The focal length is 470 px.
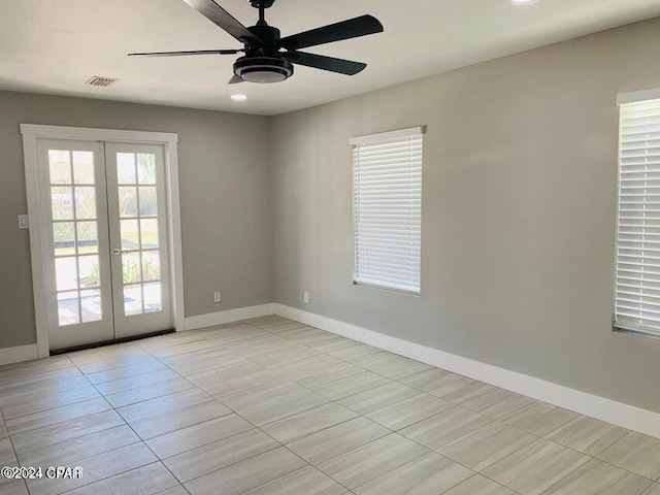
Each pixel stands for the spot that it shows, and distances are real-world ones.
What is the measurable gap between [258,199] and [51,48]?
3184 millimetres

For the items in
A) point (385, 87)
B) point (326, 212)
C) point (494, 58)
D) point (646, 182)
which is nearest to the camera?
point (646, 182)

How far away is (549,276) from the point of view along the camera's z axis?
135 inches

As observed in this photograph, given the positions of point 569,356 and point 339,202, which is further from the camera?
point 339,202

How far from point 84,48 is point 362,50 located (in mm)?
1905

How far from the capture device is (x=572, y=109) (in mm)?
3234

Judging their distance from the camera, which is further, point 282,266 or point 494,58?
point 282,266

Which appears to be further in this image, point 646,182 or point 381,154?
point 381,154

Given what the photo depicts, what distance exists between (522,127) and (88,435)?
3.73m

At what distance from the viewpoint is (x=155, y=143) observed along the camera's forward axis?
17.5ft

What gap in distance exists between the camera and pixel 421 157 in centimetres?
427

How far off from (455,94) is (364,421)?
8.86 feet

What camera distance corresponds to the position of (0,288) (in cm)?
447

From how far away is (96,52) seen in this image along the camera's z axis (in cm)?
328

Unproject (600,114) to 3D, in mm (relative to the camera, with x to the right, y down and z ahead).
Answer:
(1778, -870, 3096)

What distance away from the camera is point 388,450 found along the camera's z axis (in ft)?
9.50

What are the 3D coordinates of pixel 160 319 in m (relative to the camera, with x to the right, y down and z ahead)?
(-1.99, 0.84, 5.53)

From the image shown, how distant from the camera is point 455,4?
258 centimetres

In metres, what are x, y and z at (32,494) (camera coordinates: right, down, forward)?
(-1.58, 1.31, 2.51)

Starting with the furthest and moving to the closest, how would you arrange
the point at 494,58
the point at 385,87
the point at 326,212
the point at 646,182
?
the point at 326,212
the point at 385,87
the point at 494,58
the point at 646,182

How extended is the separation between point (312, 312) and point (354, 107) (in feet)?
7.99

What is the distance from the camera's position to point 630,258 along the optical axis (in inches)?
120

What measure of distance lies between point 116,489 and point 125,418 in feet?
2.94
